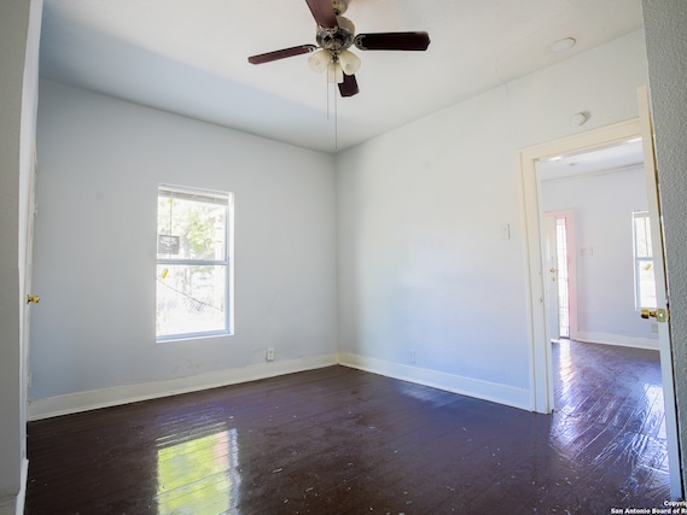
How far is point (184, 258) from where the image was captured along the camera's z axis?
3642mm

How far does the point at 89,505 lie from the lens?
66.6 inches

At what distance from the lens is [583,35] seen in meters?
2.58

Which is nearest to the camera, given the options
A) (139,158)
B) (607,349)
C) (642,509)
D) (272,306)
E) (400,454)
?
(642,509)

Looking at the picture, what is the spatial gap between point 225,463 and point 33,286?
2.08m

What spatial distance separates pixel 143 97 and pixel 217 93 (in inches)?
27.4

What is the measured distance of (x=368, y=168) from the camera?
14.5ft

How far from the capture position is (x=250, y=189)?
161 inches

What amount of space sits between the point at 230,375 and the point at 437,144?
318 cm

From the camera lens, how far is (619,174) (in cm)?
579

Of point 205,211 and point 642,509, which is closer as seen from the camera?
point 642,509

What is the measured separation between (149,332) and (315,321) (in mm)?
1903

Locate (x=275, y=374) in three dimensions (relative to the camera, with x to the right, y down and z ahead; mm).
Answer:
(-766, 1316, 4096)

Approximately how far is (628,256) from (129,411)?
22.1ft

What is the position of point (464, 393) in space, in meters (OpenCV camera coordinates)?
(1.10, 1.25, 3.40)

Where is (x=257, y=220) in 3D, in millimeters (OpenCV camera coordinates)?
(-977, -425, 4118)

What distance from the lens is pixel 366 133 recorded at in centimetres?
423

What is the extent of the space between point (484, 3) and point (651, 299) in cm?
536

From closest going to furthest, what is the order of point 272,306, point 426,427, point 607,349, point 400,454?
point 400,454
point 426,427
point 272,306
point 607,349

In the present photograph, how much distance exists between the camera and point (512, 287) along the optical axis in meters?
3.13

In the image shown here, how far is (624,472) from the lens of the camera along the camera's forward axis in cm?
204

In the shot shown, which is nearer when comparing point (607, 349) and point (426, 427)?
point (426, 427)

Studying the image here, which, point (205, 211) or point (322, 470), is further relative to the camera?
point (205, 211)
